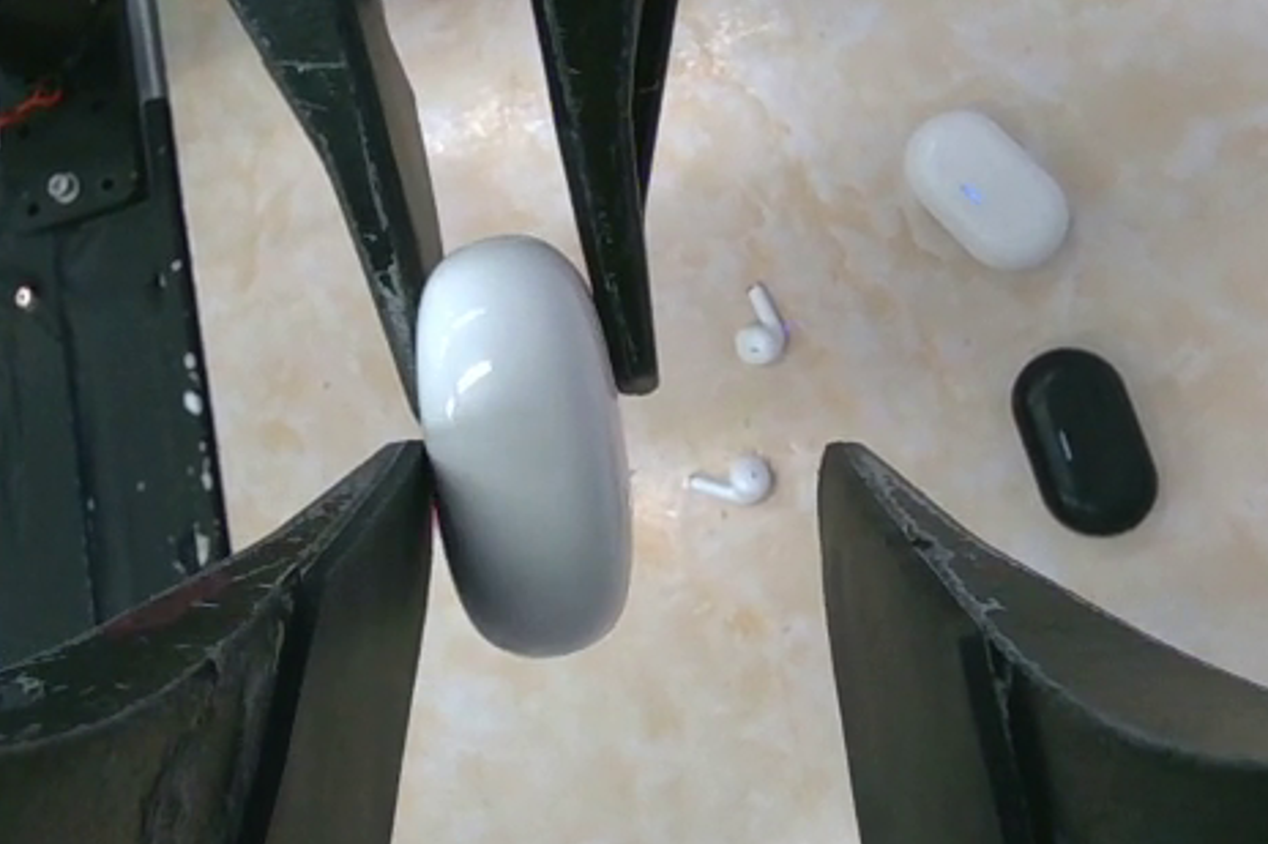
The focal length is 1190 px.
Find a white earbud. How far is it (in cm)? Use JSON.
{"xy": [741, 490], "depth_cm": 44.5}
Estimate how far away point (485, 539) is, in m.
0.138
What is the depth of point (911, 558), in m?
0.101
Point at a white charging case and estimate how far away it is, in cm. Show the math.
Pixel: (517, 394)
Edges: (490, 238), (560, 653)
Apparent span = sqrt((560 - 490)^2 + (653 - 238)^2) = 421 px
True span ≈ 5.2 cm
Distance from the camera = focal length * true span / apparent span = 1190 * 5.2 / 421 = 14.7 cm
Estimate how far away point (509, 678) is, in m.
0.462
